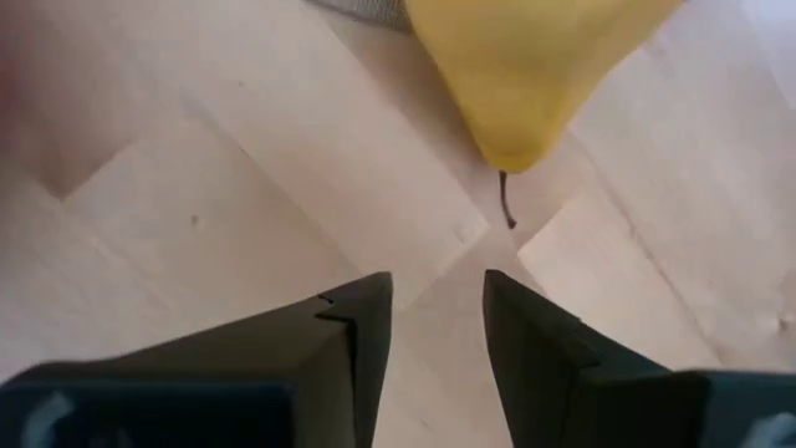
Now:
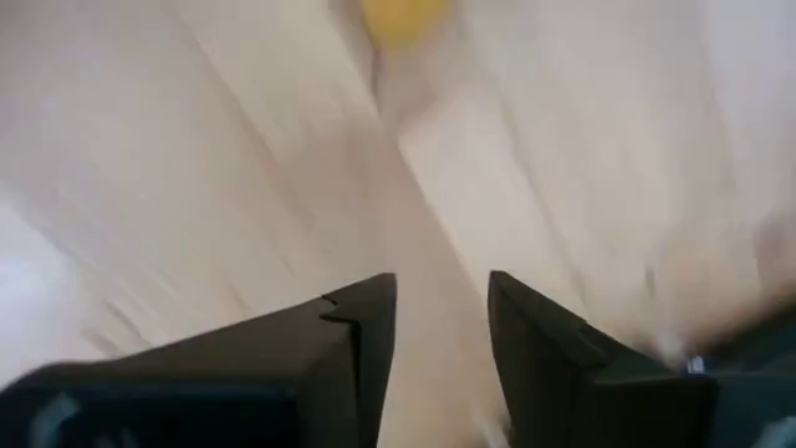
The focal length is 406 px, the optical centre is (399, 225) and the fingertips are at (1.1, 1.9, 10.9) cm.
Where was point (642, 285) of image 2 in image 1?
[774, 333]
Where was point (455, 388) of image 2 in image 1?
out of view
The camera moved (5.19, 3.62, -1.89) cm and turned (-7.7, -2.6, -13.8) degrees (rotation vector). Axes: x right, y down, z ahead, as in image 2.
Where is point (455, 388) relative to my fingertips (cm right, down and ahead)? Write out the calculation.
Same point in image 1: out of view, so can't triangulate
Estimated depth ≈ 20.2 cm
Right of the camera = (x − centre x) × depth / focal length = (455 − 399) × 20.2 / 406 = 2.8 cm
Down from the camera = (y − centre y) × depth / focal length = (388 − 225) × 20.2 / 406 = 8.1 cm
From the fingertips = (right, down, depth) − fingertips = (2.8, 8.1, 20.2) − (1.1, 1.9, 10.9) = (1.7, 6.2, 9.3) cm
Between the fingers? no
